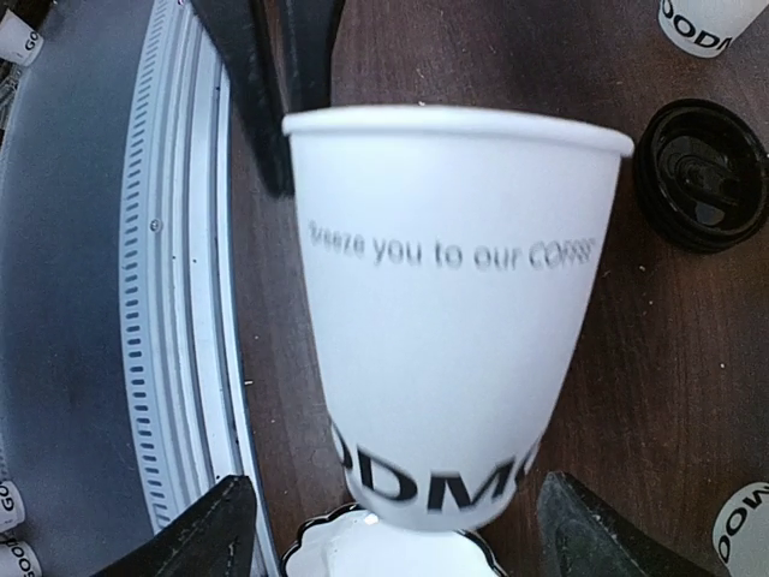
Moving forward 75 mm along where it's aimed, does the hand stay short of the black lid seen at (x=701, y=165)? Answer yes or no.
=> yes
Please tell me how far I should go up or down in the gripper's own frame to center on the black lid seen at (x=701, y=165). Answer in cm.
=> up by 7.8 cm
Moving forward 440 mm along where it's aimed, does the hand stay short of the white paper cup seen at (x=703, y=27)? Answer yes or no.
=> no
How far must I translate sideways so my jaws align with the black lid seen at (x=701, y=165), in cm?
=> right by 18.5 cm
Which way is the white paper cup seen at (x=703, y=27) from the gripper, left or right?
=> right
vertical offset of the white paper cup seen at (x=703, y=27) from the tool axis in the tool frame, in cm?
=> up by 17.8 cm
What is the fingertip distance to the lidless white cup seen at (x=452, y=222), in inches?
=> 2.8 in
